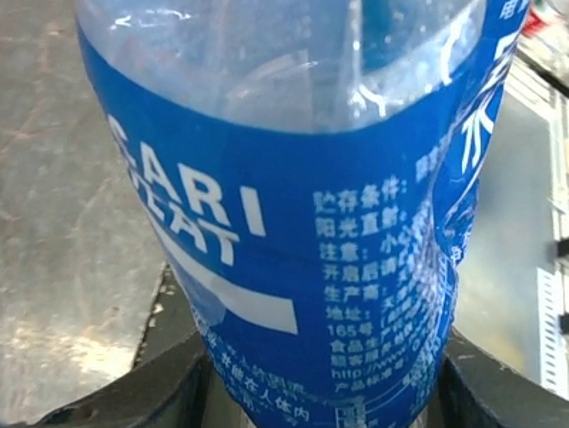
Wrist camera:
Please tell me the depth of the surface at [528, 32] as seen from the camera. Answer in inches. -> It's 35.1 in away.
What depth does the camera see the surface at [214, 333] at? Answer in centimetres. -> Maybe 8.3 cm.
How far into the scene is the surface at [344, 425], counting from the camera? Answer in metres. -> That's 0.089 m.
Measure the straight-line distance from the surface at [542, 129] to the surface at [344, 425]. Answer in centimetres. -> I get 88.0 cm.
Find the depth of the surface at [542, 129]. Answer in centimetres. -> The surface at [542, 129] sits about 85.5 cm away.
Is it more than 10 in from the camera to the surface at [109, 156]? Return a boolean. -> true
